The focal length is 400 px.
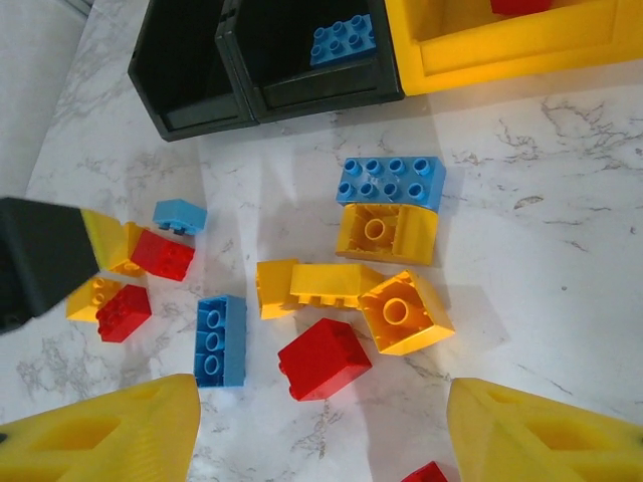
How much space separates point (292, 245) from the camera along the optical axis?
0.29 meters

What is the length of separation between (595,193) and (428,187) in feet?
0.27

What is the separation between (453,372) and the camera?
0.21 metres

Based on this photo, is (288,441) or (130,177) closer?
(288,441)

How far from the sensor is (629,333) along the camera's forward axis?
178 mm

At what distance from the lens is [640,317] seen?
17.7cm

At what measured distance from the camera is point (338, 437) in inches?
9.30

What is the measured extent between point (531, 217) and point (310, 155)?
0.17m

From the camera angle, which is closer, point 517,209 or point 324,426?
point 517,209

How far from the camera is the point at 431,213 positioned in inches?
9.09

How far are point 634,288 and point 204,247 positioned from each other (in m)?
0.30

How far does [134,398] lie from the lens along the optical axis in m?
0.08

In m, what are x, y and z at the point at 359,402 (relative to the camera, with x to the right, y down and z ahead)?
(0.023, 0.094, 0.235)

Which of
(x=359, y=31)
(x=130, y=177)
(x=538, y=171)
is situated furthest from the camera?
(x=130, y=177)

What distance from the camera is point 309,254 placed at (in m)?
0.28

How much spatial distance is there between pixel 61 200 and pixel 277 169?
1.208 feet

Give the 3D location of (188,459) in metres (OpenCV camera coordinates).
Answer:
(-0.030, 0.049, 0.089)
